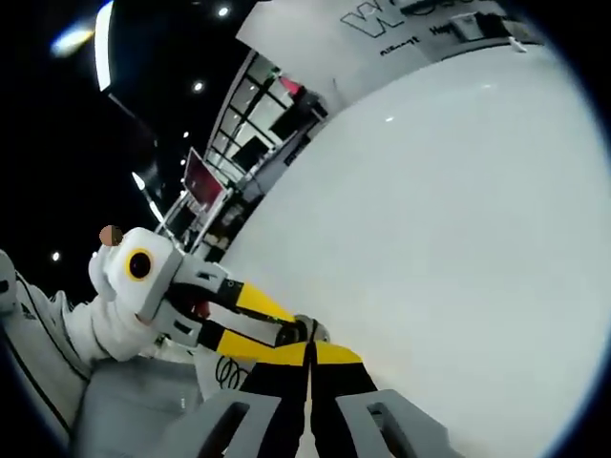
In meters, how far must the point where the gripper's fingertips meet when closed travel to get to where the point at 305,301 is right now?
0.060

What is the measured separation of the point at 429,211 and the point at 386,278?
0.065 m

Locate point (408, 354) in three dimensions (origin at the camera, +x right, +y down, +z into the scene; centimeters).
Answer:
(5.5, 6.1, 8.8)

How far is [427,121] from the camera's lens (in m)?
0.222

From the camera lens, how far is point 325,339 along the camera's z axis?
13.1 centimetres

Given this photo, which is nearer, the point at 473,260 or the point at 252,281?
the point at 473,260

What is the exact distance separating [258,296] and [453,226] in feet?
0.504

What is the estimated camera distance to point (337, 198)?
270 millimetres

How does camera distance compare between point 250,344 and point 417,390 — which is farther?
point 250,344

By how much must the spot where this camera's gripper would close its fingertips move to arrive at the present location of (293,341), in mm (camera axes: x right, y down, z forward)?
(-14, 7, 5)

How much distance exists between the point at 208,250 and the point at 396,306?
4.064 m

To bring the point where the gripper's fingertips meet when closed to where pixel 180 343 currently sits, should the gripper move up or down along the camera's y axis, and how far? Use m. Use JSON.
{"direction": "down", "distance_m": 0.022}

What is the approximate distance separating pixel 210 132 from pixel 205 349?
4.953 metres

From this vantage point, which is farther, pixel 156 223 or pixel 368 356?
pixel 156 223

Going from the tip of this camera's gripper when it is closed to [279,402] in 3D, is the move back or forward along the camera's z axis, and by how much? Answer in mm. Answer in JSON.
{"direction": "back", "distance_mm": 76}

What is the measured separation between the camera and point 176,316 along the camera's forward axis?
0.467 ft

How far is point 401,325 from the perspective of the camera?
103 mm

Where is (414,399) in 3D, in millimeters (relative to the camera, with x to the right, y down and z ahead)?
(54, 78, 67)

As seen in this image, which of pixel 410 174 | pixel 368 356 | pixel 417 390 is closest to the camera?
pixel 417 390

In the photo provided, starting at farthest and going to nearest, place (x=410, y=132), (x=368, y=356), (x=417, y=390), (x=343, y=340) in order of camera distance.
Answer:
1. (x=410, y=132)
2. (x=343, y=340)
3. (x=368, y=356)
4. (x=417, y=390)

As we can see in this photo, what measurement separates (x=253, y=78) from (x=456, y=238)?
13.289 ft

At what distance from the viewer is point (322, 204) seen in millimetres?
295

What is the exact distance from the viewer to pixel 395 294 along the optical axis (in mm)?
120

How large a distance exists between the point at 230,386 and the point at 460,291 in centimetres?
23.4

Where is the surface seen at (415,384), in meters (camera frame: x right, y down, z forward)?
(0.055, 0.072, 0.073)

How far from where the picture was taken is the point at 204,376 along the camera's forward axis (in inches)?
8.97

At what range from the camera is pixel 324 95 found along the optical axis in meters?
1.809
